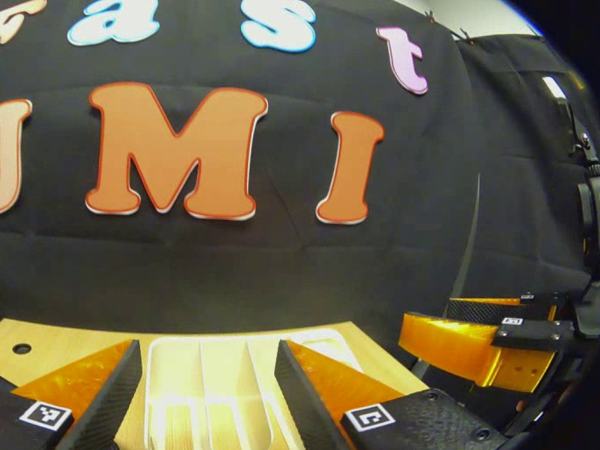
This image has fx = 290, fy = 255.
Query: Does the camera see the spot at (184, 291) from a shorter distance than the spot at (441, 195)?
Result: Yes.
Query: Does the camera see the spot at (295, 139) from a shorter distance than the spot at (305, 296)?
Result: Yes.
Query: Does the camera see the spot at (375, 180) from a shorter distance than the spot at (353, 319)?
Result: Yes.
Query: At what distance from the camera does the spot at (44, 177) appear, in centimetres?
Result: 44.0 cm.
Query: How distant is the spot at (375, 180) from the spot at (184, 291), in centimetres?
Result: 57.7 cm.
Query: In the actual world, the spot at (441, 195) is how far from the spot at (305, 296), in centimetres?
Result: 53.6 cm.
